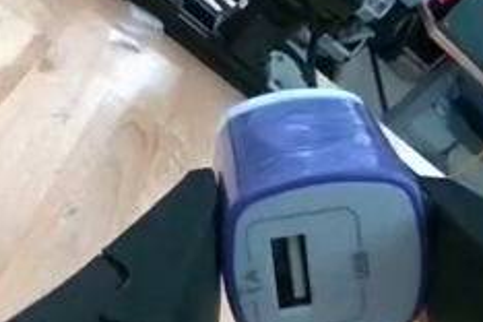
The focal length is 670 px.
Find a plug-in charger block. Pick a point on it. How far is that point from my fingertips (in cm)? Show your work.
Where the fingertips would meet: pixel (315, 199), depth ~ 10.9 cm
Plug-in charger block: pixel (314, 228), depth ~ 8.7 cm
Forward = object depth - fingertip depth = 8.7 - 10.9 = -2.2 cm
Right of the fingertips ~ -0.2 cm
Down from the fingertips ~ 0.0 cm
Total distance = sqrt(forward**2 + right**2 + down**2) = sqrt((-2.2)**2 + (-0.2)**2 + 0.0**2) = 2.2 cm
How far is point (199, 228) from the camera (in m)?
0.08
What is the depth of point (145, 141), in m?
0.43
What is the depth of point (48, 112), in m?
0.38
